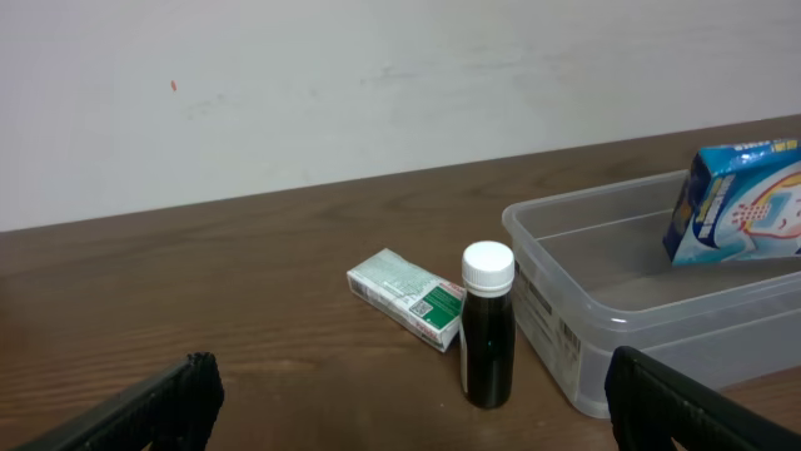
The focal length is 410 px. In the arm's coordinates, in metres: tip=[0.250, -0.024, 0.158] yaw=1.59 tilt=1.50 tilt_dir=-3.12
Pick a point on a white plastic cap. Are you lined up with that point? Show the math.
White plastic cap: at (488, 258)
Where the gripper would land if lowered vertically: below the image
Gap right in the image ≈ 0.043 m
Gap up in the image ≈ 0.123 m
Image right, in the arm's axes = (cos(yaw), sin(yaw)) = (cos(1.59), sin(1.59)) = (-0.019, 1.000)
Image up, in the arm's axes = (-sin(yaw), cos(yaw)) = (-1.000, -0.019)
Move = gap right × image right + gap up × image up = 0.043 × (-0.019, 1.000) + 0.123 × (-1.000, -0.019) = (-0.124, 0.041) m
New position = tip + move = (0.250, -0.024) + (-0.124, 0.041) = (0.126, 0.017) m
Length of the move = √((-0.124)² + 0.041²) = 0.131 m
Lined up (within 0.02 m)? 0.131 ≥ 0.02, so no
